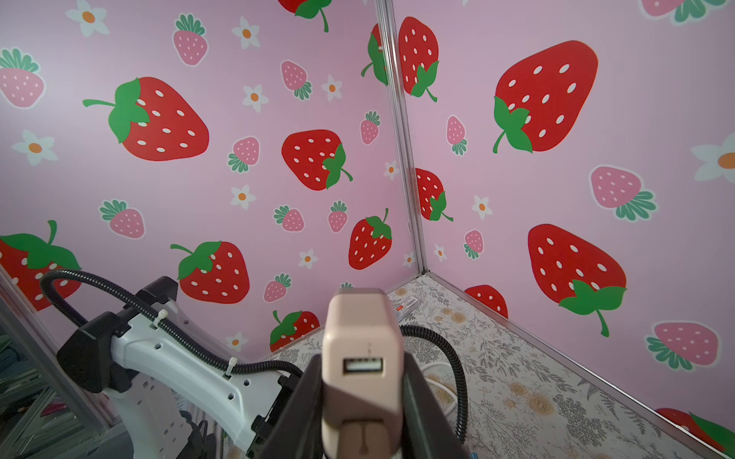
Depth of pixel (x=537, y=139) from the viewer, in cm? about 50.7 cm
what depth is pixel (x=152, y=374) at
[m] about 0.278 m
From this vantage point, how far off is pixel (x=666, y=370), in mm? about 431 mm
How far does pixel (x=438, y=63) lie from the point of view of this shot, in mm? about 662 mm
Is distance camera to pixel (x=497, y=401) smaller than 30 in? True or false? true
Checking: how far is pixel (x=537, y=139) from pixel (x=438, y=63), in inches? about 12.4 in
